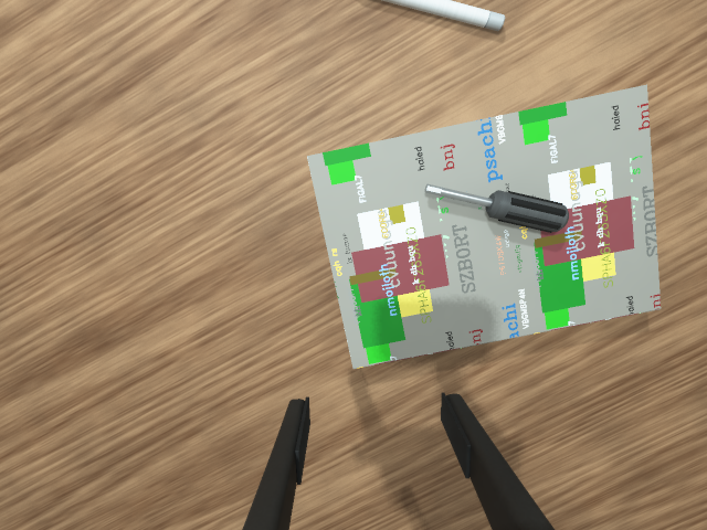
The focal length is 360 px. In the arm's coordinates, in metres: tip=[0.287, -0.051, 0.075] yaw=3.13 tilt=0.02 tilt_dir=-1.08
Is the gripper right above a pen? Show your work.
Pen: at (456, 12)
Going straight down, the gripper lands at: (364, 318)
Gap right in the picture ≈ 0.068 m
Gap up in the picture ≈ 0.213 m
Picture right, in the arm's axes = (cos(yaw), sin(yaw)) = (cos(3.13), sin(3.13)) = (-1.000, 0.012)
Picture up, in the arm's axes = (-sin(yaw), cos(yaw)) = (-0.012, -1.000)
Move = gap right × picture right + gap up × picture up = 0.068 × (-1.000, 0.012) + 0.213 × (-0.012, -1.000) = (-0.071, -0.212) m
Target = tip + move = (0.287, -0.051) + (-0.071, -0.212) = (0.216, -0.263) m
Distance to move = √((-0.071)² + (-0.212)²) = 0.224 m
Lined up (within 0.02 m)? 0.224 ≥ 0.02, so no
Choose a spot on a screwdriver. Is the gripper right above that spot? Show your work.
Screwdriver: at (514, 208)
Going straight down, the gripper lands at: (364, 318)
Gap right in the picture ≈ 0.098 m
Gap up in the picture ≈ 0.079 m
Picture right, in the arm's axes = (cos(yaw), sin(yaw)) = (cos(3.13), sin(3.13)) = (-1.000, 0.012)
Picture up, in the arm's axes = (-sin(yaw), cos(yaw)) = (-0.012, -1.000)
Move = gap right × picture right + gap up × picture up = 0.098 × (-1.000, 0.012) + 0.079 × (-0.012, -1.000) = (-0.099, -0.078) m
Target = tip + move = (0.287, -0.051) + (-0.099, -0.078) = (0.188, -0.129) m
Distance to move = √((-0.099)² + (-0.078)²) = 0.126 m
Lined up (within 0.02 m)? 0.126 ≥ 0.02, so no
